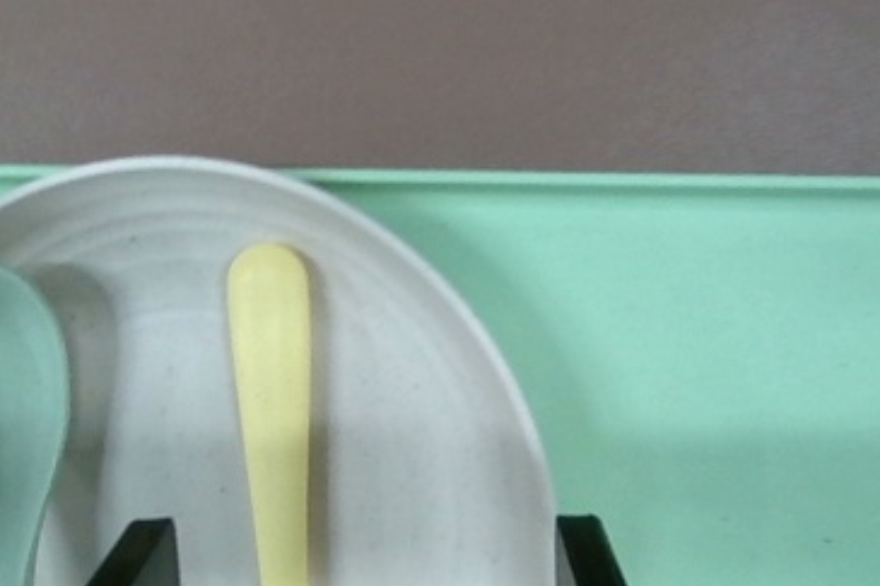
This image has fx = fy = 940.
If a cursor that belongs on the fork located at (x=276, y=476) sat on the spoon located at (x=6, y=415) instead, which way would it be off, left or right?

left

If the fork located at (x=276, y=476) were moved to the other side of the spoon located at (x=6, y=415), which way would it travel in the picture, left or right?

left

